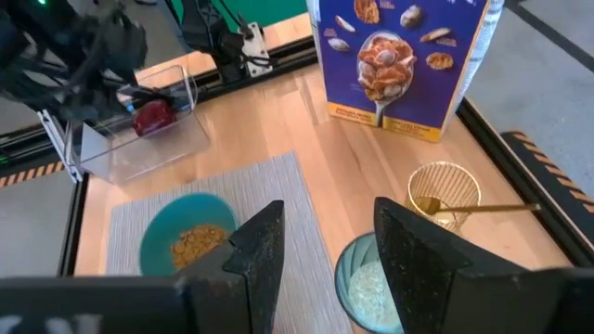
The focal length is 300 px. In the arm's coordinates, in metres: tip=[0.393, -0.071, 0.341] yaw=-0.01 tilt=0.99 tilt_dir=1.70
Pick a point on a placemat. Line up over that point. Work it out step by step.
Placemat: pixel (269, 181)
Going straight down, the gripper lands at: (354, 313)
Offset right in the picture: about -0.129 m
Offset up in the picture: about 0.238 m
Picture right, in the arm's axes = (cos(yaw), sin(yaw)) = (cos(-0.01), sin(-0.01)) = (1.000, -0.010)
Picture up, in the arm's axes = (-sin(yaw), cos(yaw)) = (0.010, 1.000)
Move = offset right * picture right + offset up * picture up = -0.129 * (1.000, -0.010) + 0.238 * (0.010, 1.000) = (-0.127, 0.239) m
Target = tip + move = (0.393, -0.071) + (-0.127, 0.239) = (0.266, 0.168) m
Distance to move = sqrt((-0.127)^2 + 0.239^2) = 0.271 m
Lined up before the move (within 0.02 m)? 0.271 >= 0.02, so no
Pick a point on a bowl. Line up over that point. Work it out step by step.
Bowl: pixel (199, 209)
Going straight down, the gripper lands at: (354, 313)
Offset right in the picture: about -0.231 m
Offset up in the picture: about 0.173 m
Picture right, in the arm's axes = (cos(yaw), sin(yaw)) = (cos(-0.01), sin(-0.01)) = (1.000, -0.010)
Picture up, in the arm's axes = (-sin(yaw), cos(yaw)) = (0.010, 1.000)
Move = offset right * picture right + offset up * picture up = -0.231 * (1.000, -0.010) + 0.173 * (0.010, 1.000) = (-0.229, 0.175) m
Target = tip + move = (0.393, -0.071) + (-0.229, 0.175) = (0.164, 0.104) m
Distance to move = sqrt((-0.229)^2 + 0.175^2) = 0.288 m
Lined up before the move (within 0.02 m)? 0.288 >= 0.02, so no
